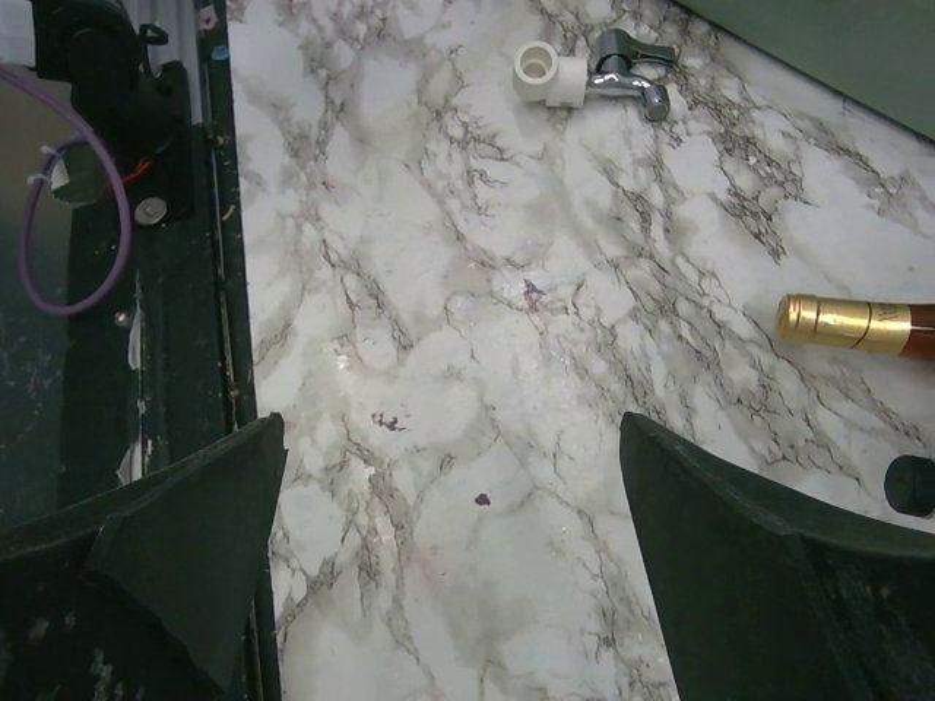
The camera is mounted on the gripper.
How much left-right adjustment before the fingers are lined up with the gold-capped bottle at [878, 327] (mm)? Right 232 millimeters
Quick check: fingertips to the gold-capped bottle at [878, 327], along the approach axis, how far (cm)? 13.2 centimeters
